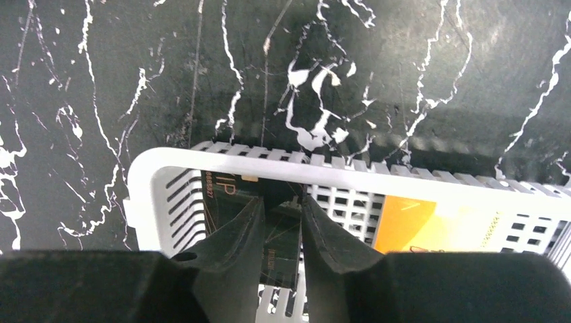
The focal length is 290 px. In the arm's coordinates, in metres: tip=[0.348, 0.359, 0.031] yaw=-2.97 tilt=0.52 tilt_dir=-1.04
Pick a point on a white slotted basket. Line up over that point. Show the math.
White slotted basket: pixel (347, 196)
Where the gripper would land: (282, 201)
Gap right in the image ~ 0.033 m
Gap up in the image ~ 0.000 m
Image right, in the arm's axes = (cos(yaw), sin(yaw)) = (cos(-2.97), sin(-2.97)) = (-0.985, -0.171)
Image up, in the arm's axes = (-sin(yaw), cos(yaw)) = (0.171, -0.985)
Move = gap right * image right + gap up * image up = 0.033 * (-0.985, -0.171) + 0.000 * (0.171, -0.985) = (-0.033, -0.006) m
Target = tip + move = (0.348, 0.359) + (-0.033, -0.006) = (0.315, 0.353) m
Length of the move = sqrt((-0.033)**2 + (-0.006)**2) = 0.034 m
Lined up before moving (within 0.02 m)? 0.034 >= 0.02, so no
